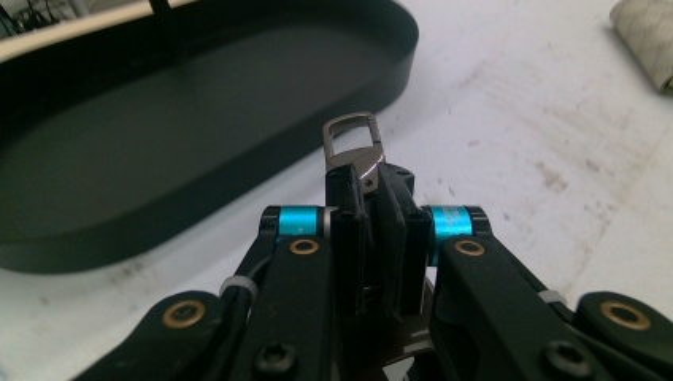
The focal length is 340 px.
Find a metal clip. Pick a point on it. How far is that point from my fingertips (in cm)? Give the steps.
Where the fingertips would meet: at (367, 210), depth ~ 11.2 cm
Metal clip: at (365, 156), depth ~ 13.7 cm
Forward = object depth - fingertip depth = 13.7 - 11.2 = 2.5 cm
Right of the fingertips ~ 0.2 cm
Down from the fingertips ~ -2.0 cm
Total distance = sqrt(forward**2 + right**2 + down**2) = sqrt(2.5**2 + 0.2**2 + (-2.0)**2) = 3.2 cm
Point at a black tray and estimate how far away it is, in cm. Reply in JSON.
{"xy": [167, 107], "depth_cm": 22.2}
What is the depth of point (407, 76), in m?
0.233
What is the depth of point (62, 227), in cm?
16.7
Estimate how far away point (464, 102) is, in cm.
24.1
